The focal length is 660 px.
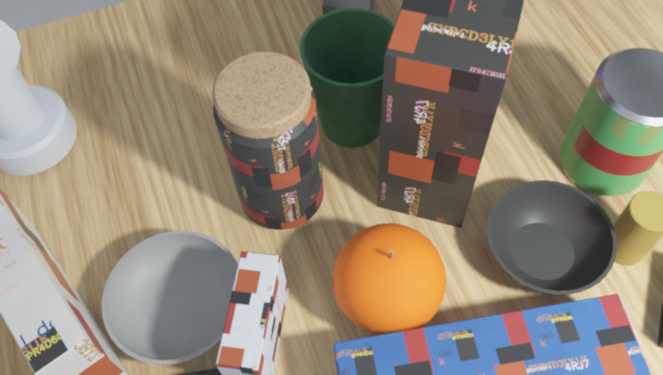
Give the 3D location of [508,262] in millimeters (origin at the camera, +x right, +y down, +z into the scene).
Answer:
(141, 60, 528)

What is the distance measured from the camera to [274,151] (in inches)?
17.83

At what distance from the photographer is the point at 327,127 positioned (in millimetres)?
584

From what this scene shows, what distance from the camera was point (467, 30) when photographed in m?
0.407

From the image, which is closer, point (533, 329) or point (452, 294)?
point (533, 329)

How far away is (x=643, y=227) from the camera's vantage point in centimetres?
48.1

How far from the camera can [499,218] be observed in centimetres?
53.7

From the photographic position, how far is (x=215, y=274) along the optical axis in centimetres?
53.4

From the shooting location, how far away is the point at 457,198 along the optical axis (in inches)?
20.29

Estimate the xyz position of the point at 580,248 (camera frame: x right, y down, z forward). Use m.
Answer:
(0.200, 0.049, 0.534)

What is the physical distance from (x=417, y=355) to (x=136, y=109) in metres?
0.355

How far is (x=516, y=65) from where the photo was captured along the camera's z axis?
0.641 m

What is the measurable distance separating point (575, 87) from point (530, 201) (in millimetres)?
149

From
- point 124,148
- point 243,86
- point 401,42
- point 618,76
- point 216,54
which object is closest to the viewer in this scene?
point 401,42

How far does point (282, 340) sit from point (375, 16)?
0.885 ft

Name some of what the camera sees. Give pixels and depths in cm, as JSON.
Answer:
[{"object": "cylinder", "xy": [639, 227], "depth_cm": 48.4}, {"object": "box", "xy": [254, 316], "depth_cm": 44.9}, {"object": "bowl", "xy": [551, 237], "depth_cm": 54.4}]

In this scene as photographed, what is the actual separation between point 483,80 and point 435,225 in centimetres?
18.9

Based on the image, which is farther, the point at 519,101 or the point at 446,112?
the point at 519,101
